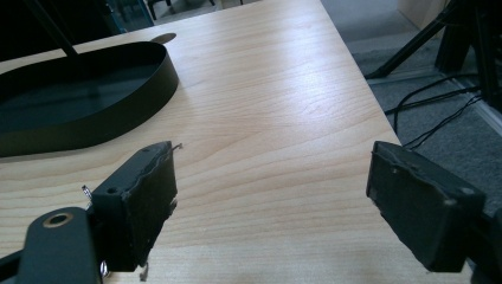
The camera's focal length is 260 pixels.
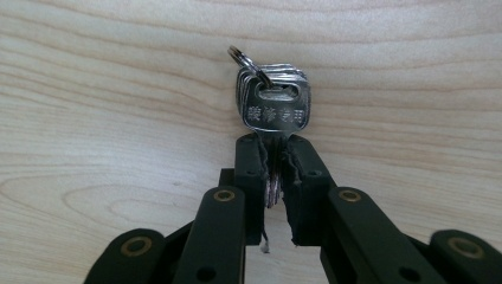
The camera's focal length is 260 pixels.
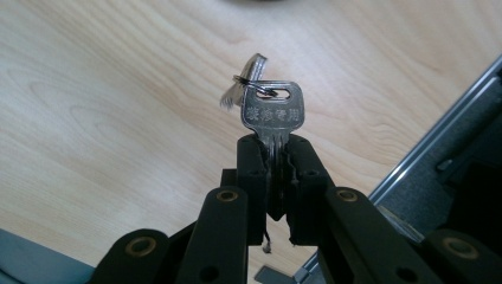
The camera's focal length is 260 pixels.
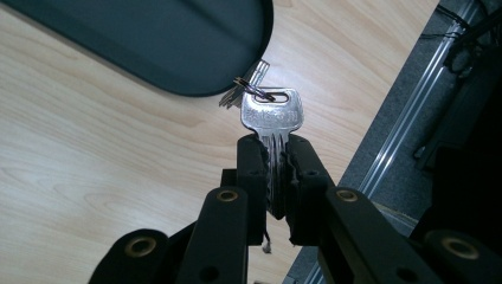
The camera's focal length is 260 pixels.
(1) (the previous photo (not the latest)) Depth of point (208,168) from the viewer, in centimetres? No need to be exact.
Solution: 23 centimeters.
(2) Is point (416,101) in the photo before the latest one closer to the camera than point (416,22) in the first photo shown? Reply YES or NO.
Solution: YES.
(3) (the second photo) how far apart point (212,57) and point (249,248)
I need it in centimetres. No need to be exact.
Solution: 9 centimeters.
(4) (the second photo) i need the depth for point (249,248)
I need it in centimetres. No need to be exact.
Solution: 12 centimeters.
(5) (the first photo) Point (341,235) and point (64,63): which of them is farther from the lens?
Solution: Point (64,63).
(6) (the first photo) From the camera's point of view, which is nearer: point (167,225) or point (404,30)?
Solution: Point (167,225).
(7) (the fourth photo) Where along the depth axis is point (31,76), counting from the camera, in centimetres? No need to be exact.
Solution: 24 centimeters.
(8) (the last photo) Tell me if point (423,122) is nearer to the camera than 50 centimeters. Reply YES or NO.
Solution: NO.
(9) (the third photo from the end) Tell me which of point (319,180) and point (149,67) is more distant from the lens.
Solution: Point (149,67).
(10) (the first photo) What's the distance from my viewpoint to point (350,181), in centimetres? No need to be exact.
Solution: 14 centimeters.
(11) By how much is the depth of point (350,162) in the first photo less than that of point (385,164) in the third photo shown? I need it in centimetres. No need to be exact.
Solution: 11 centimeters.
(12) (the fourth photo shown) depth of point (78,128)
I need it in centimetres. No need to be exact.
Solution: 26 centimeters.
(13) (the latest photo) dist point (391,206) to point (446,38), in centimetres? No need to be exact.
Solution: 76 centimeters.
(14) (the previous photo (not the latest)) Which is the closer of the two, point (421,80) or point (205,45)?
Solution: Point (205,45).
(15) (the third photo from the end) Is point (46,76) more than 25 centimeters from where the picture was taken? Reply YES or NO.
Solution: NO.
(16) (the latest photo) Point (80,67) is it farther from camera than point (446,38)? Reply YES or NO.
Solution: NO.
